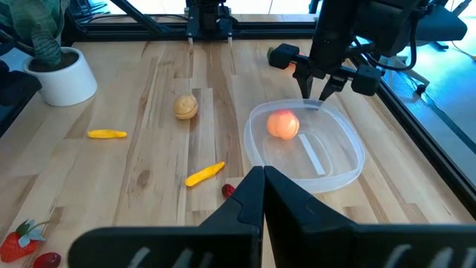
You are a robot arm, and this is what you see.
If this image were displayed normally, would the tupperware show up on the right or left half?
right

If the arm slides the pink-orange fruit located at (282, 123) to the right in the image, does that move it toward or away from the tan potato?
away from

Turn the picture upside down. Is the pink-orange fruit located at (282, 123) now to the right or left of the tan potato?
left

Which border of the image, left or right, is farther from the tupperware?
left

